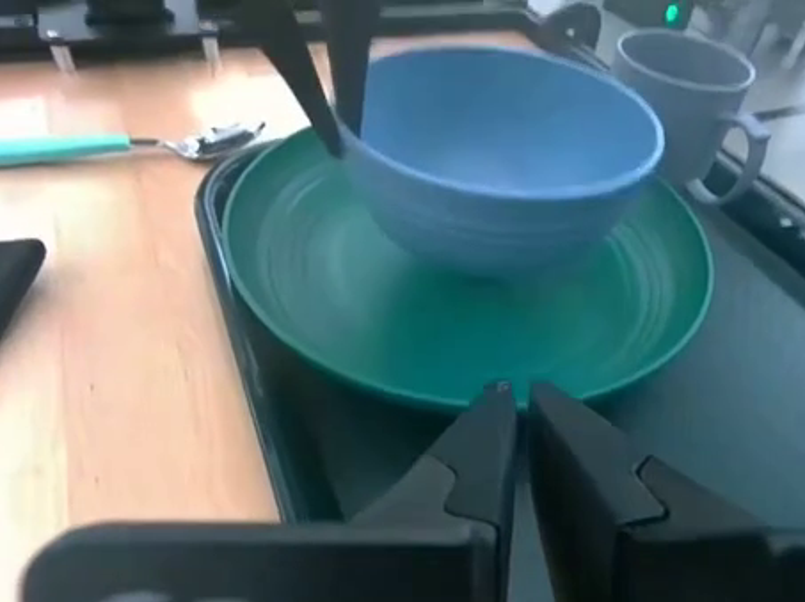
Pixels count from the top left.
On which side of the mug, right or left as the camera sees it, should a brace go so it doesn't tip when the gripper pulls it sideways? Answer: left
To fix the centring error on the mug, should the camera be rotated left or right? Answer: right
